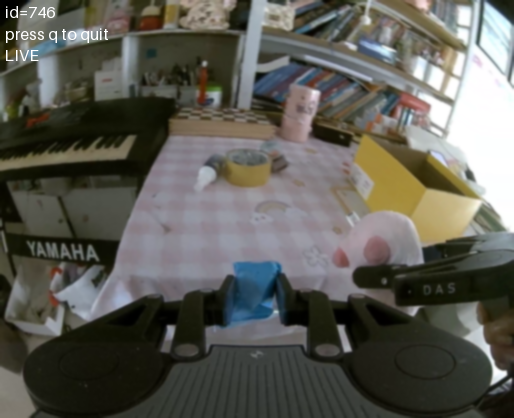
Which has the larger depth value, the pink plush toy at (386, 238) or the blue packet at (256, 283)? pink plush toy
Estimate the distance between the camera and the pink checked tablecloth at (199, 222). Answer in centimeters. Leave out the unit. 34.9
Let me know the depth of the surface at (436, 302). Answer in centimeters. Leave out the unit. 10.7
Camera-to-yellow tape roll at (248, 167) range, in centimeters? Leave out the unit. 42.0
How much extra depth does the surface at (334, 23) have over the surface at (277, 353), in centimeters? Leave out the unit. 55.0
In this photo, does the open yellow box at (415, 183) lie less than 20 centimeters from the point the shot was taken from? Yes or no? No.
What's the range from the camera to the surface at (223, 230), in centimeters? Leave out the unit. 34.4
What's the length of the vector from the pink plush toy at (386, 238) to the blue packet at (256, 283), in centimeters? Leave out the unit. 11.0
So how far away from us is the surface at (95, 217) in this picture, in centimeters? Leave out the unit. 96.0
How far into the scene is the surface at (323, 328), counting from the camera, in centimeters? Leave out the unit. 7.1
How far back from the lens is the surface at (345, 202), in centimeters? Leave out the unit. 45.4
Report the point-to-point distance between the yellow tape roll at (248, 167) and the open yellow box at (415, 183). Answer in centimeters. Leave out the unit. 29.0
